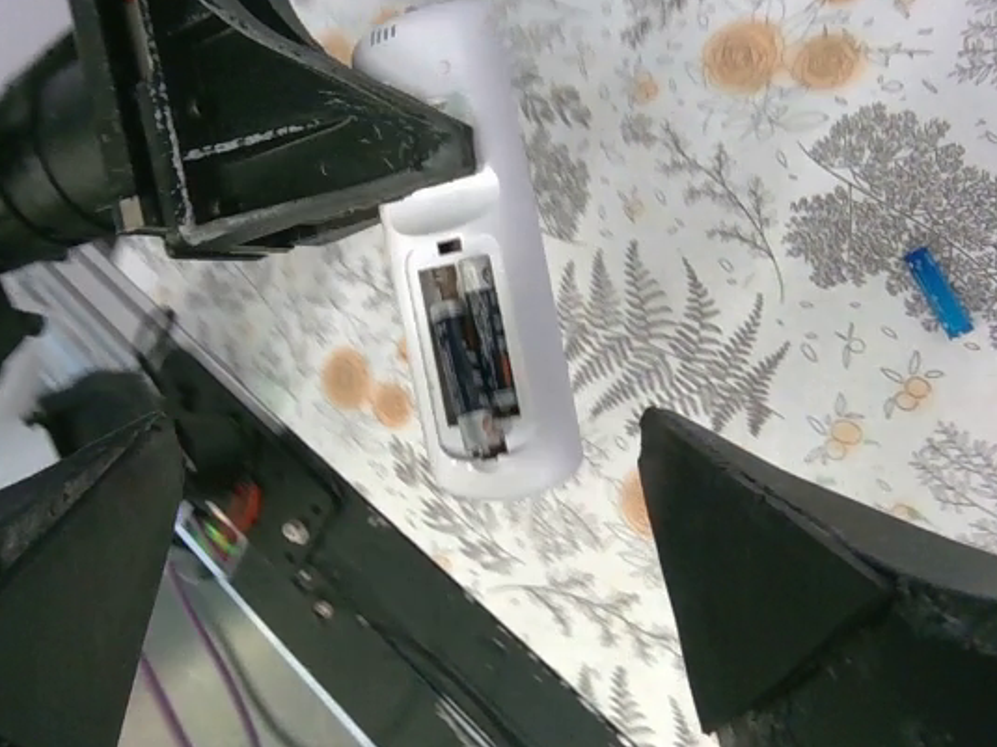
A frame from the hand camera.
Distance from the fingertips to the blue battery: 0.32 m.
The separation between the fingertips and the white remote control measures 0.09 m.
